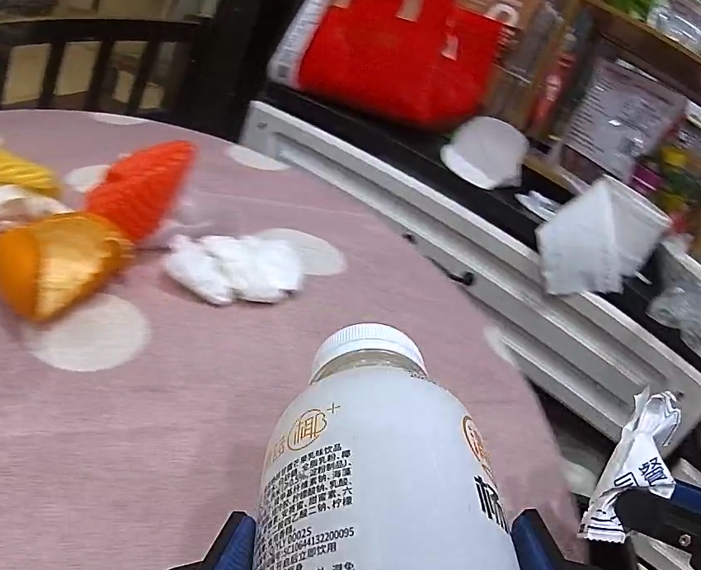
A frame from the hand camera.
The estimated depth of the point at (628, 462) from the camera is 19.7 cm.
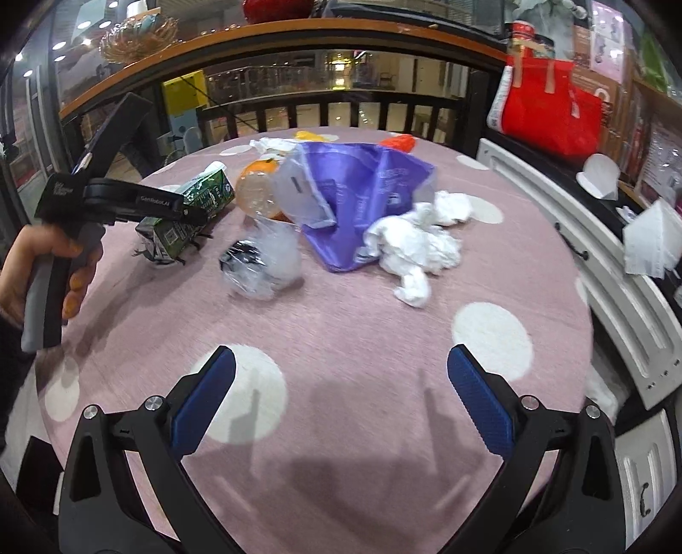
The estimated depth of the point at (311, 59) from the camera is 87.4 cm.
